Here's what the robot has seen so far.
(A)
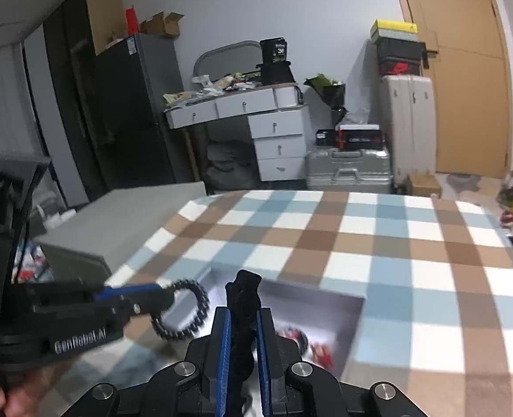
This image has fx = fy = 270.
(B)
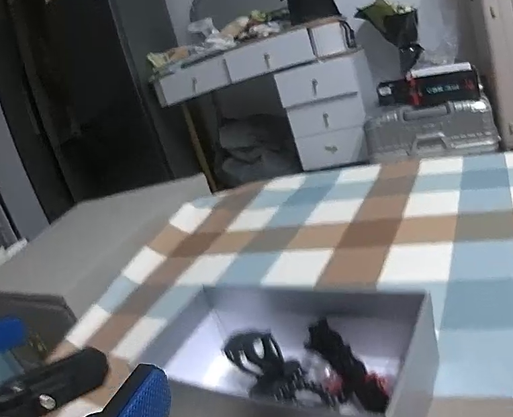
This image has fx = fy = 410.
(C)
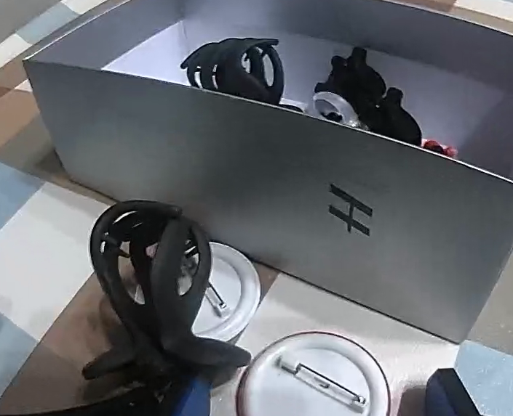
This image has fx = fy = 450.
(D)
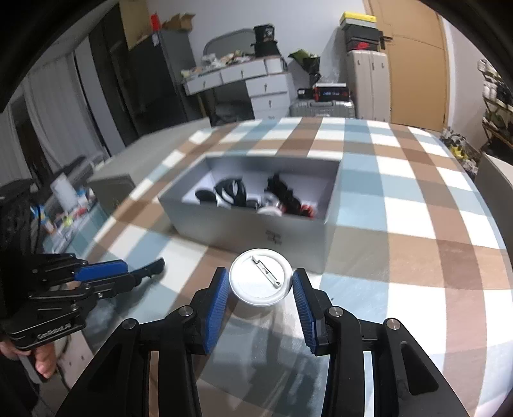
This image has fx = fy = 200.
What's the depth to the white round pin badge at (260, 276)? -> It's roughly 12 cm from the lens.
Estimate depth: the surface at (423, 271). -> The camera is 14 cm from the surface at (423, 271).
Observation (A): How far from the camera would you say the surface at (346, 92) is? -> I'd estimate 184 cm.
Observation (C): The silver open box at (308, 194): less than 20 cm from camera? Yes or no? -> yes
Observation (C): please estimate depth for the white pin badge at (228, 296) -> The depth is 14 cm.
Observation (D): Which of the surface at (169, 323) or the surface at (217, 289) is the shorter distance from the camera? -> I'd say the surface at (169, 323).
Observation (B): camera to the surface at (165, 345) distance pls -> It's 29 cm away.
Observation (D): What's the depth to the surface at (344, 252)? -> Looks like 18 cm.
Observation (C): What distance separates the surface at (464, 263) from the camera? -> Roughly 10 cm.
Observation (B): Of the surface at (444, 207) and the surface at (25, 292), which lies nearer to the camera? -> The closer one is the surface at (444, 207).
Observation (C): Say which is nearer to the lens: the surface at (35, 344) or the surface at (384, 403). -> The surface at (384, 403) is nearer.
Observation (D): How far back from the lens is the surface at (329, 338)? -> 6 cm from the camera.
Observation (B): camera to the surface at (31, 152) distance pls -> Its depth is about 256 cm.
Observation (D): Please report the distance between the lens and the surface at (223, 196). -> Estimated at 23 cm.
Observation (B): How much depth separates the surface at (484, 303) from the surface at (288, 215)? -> Around 29 cm deeper.
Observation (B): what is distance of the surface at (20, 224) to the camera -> The surface at (20, 224) sits about 292 cm away.
